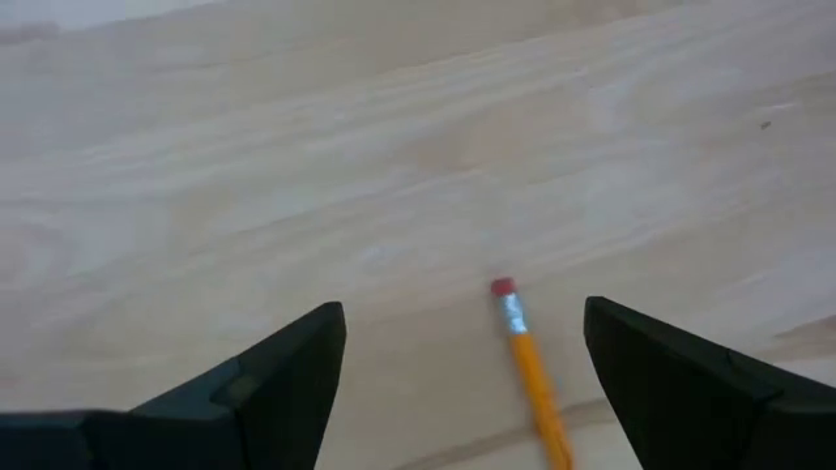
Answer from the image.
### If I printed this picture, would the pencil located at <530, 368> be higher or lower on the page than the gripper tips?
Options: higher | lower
lower

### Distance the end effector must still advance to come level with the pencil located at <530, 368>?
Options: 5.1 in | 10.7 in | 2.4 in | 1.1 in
1.1 in

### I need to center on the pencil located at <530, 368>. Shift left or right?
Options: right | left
right

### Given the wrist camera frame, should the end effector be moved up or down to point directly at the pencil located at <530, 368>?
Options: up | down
down

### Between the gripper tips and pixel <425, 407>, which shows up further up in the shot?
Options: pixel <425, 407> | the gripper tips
the gripper tips

